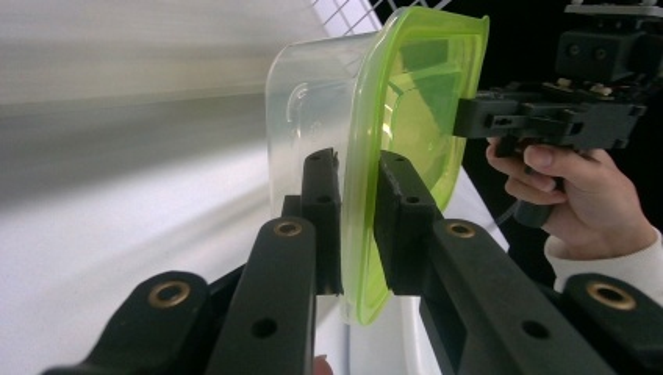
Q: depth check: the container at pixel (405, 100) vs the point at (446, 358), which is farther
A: the container at pixel (405, 100)
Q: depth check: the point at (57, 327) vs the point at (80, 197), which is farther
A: the point at (80, 197)
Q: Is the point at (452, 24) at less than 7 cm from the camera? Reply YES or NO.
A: NO
